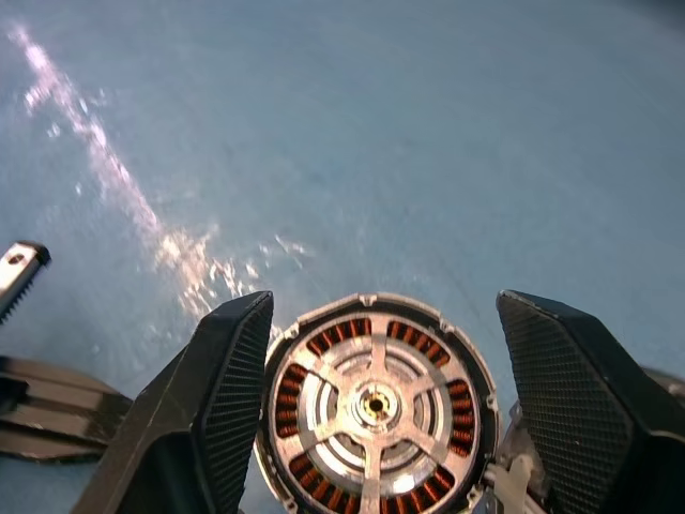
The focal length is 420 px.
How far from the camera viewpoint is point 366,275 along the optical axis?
9.38 inches

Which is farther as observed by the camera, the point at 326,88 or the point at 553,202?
the point at 326,88

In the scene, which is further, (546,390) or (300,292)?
(300,292)

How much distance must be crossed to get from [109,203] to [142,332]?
91 millimetres

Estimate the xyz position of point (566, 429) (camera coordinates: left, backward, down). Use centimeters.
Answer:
(-4.0, -7.4, 3.1)

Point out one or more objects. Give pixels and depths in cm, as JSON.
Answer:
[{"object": "housing", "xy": [377, 411], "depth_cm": 13.2}]

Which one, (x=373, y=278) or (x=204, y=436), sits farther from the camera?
(x=373, y=278)

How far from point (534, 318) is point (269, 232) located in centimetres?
18.4

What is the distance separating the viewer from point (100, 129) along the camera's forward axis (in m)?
0.289

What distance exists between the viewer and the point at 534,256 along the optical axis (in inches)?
9.72

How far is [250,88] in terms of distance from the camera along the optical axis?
1.039 feet

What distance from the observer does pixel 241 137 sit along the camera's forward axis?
28.9cm

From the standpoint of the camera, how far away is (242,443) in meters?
0.078

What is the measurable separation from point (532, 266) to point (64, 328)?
257 millimetres

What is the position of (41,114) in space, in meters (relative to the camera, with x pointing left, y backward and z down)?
(0.210, -0.295, -0.102)

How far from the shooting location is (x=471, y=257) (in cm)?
24.6

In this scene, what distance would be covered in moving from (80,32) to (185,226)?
228 mm

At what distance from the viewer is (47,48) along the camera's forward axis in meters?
0.333
